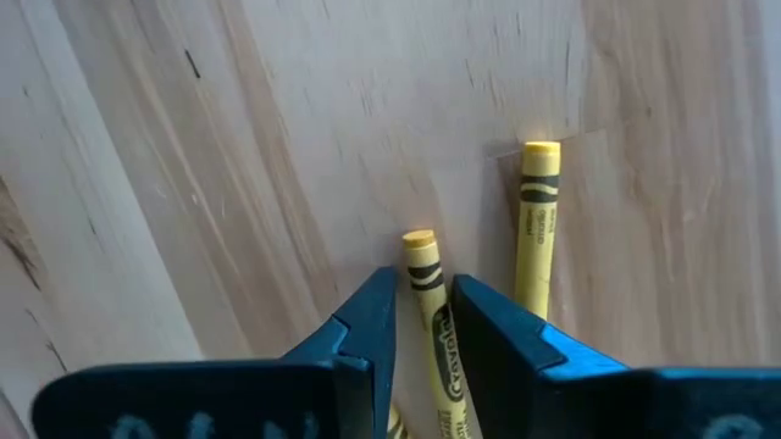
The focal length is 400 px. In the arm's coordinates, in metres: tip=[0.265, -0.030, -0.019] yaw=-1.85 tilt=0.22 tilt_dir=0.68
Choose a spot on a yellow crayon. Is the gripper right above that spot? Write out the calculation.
Yellow crayon: pixel (430, 312)
Going straight down, the gripper lands at: (434, 287)
Offset right in the image ~ 0.000 m
Offset up in the image ~ -0.004 m
Image right, in the arm's axes = (cos(yaw), sin(yaw)) = (cos(-1.85), sin(-1.85)) = (-0.276, -0.961)
Image up, in the arm's axes = (-sin(yaw), cos(yaw)) = (0.961, -0.276)
Move = offset right * image right + offset up * image up = 0.000 * (-0.276, -0.961) + (-0.004) * (0.961, -0.276) = (-0.004, 0.001) m
Target = tip + move = (0.265, -0.030) + (-0.004, 0.001) = (0.261, -0.029) m
Length of the move = sqrt((-0.004)**2 + 0.001**2) = 0.004 m
Lined up (within 0.02 m)? 0.004 < 0.02, so yes
